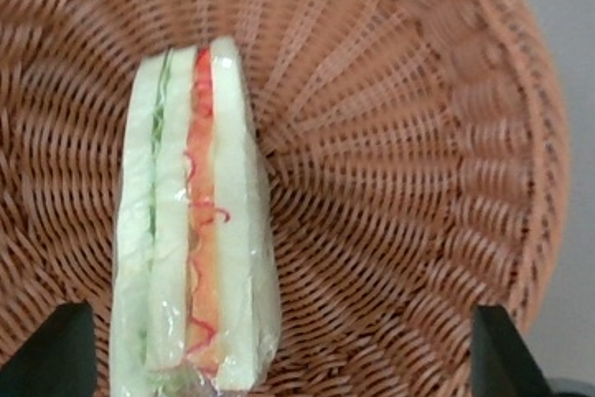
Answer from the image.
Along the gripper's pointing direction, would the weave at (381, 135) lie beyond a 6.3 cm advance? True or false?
true
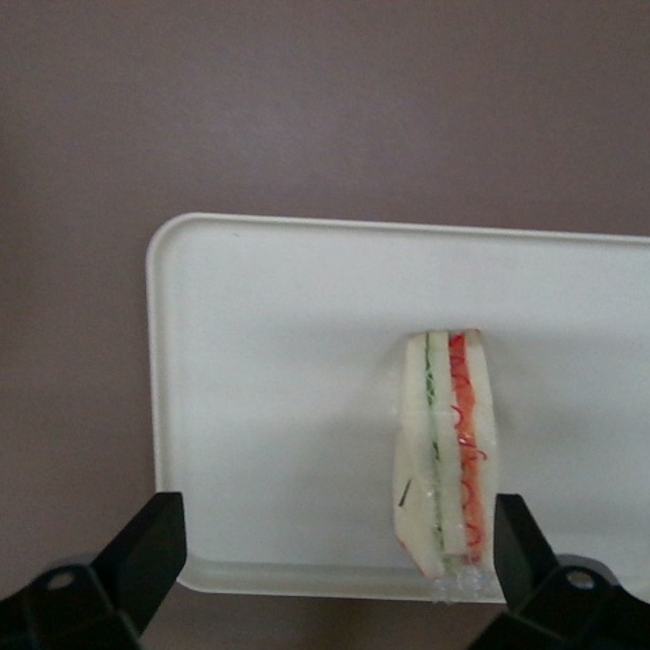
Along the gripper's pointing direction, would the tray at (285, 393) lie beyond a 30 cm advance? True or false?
false
